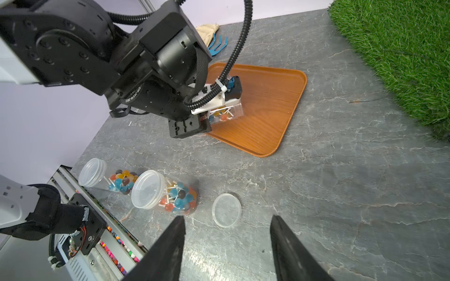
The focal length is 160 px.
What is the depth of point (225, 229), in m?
0.29
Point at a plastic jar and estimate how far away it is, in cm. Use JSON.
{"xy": [163, 194], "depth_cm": 24.8}
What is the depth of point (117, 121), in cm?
59.8
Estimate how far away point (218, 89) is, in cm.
20.4
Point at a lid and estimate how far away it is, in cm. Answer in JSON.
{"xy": [227, 204], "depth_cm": 30.7}
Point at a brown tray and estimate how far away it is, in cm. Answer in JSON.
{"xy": [272, 87], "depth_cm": 39.0}
